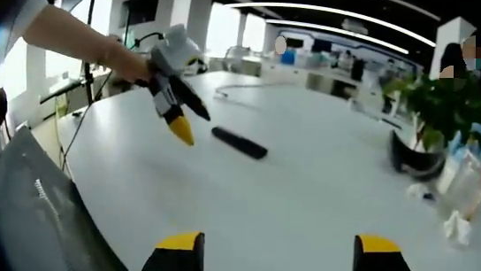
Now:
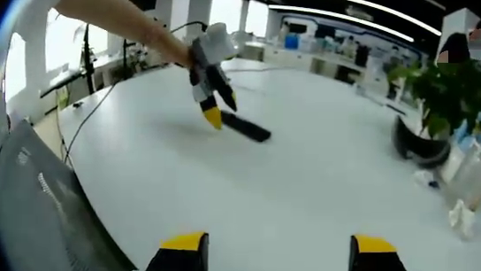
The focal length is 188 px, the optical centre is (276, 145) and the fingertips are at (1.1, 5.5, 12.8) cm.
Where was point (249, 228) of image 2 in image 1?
[246, 237]
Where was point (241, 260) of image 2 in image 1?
[238, 267]
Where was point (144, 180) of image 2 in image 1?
[141, 190]
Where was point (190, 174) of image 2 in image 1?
[187, 187]
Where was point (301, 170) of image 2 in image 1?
[297, 185]
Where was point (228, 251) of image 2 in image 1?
[225, 259]
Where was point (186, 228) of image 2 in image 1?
[181, 231]
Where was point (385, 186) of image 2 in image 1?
[380, 200]
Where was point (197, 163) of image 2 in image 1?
[194, 177]
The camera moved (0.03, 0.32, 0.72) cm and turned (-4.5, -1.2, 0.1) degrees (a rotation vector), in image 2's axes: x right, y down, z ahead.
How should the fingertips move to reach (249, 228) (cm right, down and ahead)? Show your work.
Match in image 1: (246, 237)
Lens distortion: small
Corrected for the turn = (246, 237) rotated by (4.5, 1.2, -0.1) degrees = (251, 219)
Parallax in y = 219 − 228 = -9 px, too small to triangulate
Estimated depth ≈ 20.6 cm
Right of the camera ≈ -3.1 cm
Down from the camera ≈ 9.8 cm
Offset = (right, down, depth) − fingertips = (-3.1, 9.8, 20.6) − (1.1, 5.5, 12.8) = (-4.2, 4.3, 7.8) cm
Would the fingertips close on that exact spot? no
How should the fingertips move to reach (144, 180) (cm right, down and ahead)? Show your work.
Match in image 1: (141, 190)
Lens distortion: too large to triangulate
Estimated depth ≈ 23.0 cm
Right of the camera ≈ -19.9 cm
Down from the camera ≈ 5.3 cm
Offset = (right, down, depth) − fingertips = (-19.9, 5.3, 23.0) − (1.1, 5.5, 12.8) = (-21.0, -0.2, 10.2) cm
Would the fingertips close on that exact spot? no
